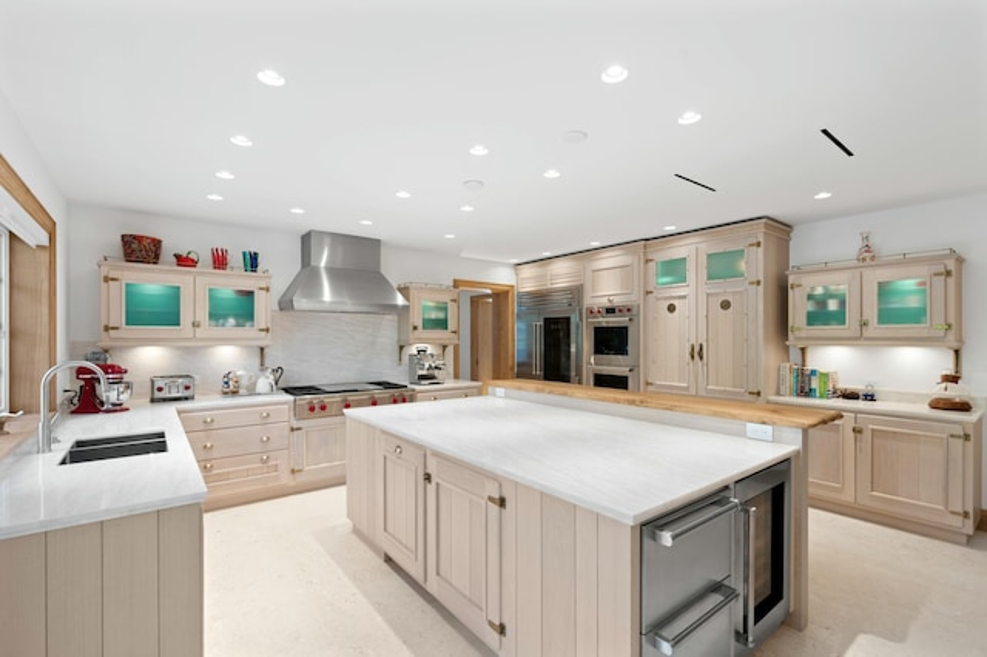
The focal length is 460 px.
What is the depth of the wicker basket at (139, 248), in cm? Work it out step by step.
Edge pixels: (121, 248), (162, 248)
Actual size ~ 32.8 cm
Apparent size = 162 - 121 = 41 px
Distance = focal length * actual size / apparent size = 460 * 32.8 / 41 = 368.0 cm
